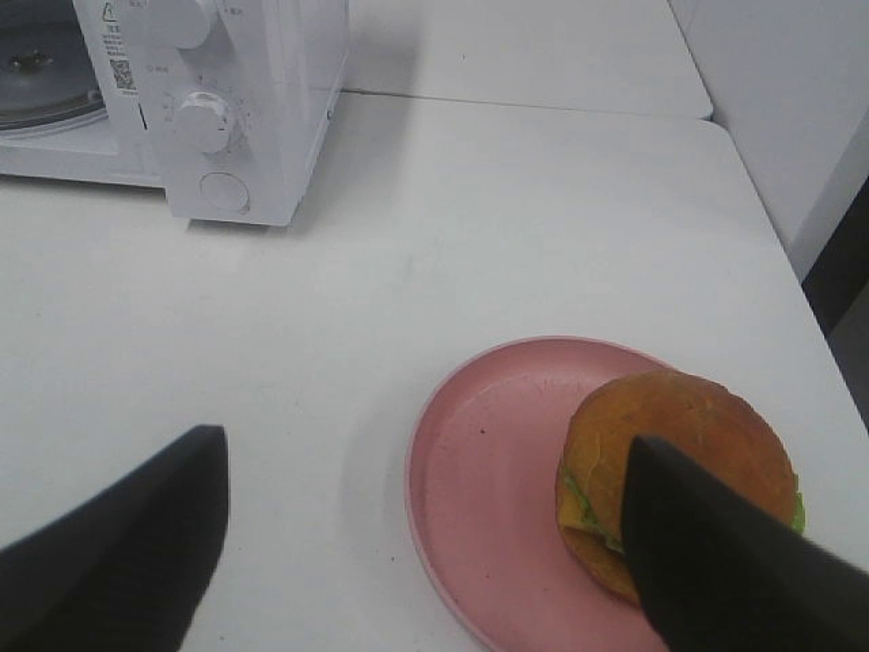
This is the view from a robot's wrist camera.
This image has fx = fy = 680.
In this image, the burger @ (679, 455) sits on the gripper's right.
